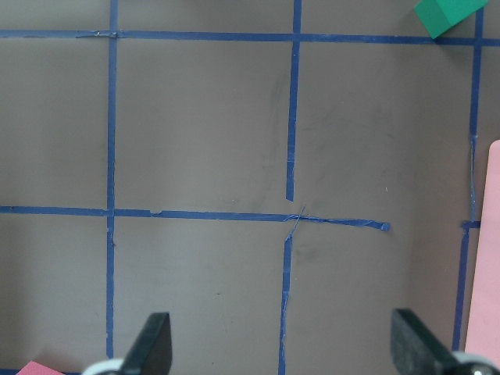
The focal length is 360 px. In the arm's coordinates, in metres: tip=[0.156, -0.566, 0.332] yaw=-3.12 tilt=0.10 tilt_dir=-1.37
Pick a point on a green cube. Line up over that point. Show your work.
Green cube: at (438, 15)
Where the gripper would land: (267, 229)
Offset right in the image ≈ 0.210 m
Offset up in the image ≈ 0.257 m
Image right, in the arm's axes = (cos(yaw), sin(yaw)) = (cos(-3.12), sin(-3.12)) = (-1.000, -0.022)
Image up, in the arm's axes = (-sin(yaw), cos(yaw)) = (0.022, -1.000)
Move = offset right · image right + offset up · image up = 0.210 · (-1.000, -0.022) + 0.257 · (0.022, -1.000) = (-0.204, -0.262) m
New position = tip + move = (0.156, -0.566) + (-0.204, -0.262) = (-0.048, -0.828) m
Distance to move = √((-0.204)² + (-0.262)²) = 0.332 m
Lined up before moving (within 0.02 m)? 0.332 ≥ 0.02, so no
